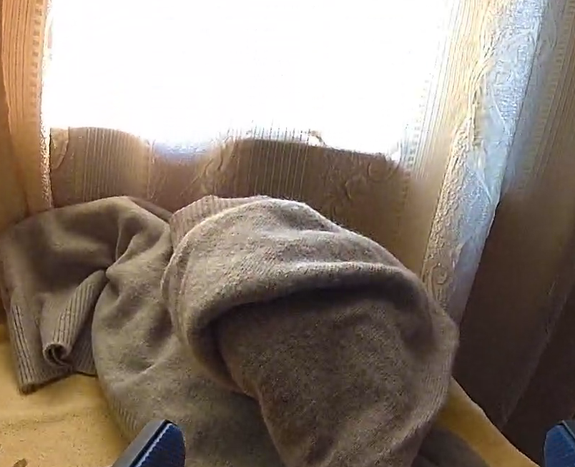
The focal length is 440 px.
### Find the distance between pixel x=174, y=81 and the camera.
Somewhere near 0.383 meters.

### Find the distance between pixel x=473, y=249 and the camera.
Somewhere near 0.429 meters.

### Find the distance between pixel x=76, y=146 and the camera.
Somewhere near 0.374 meters.

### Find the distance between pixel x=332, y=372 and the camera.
Somewhere near 0.190 meters.

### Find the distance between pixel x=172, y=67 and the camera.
Somewhere near 0.378 meters.

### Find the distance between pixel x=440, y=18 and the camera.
Somewhere near 0.387 meters.

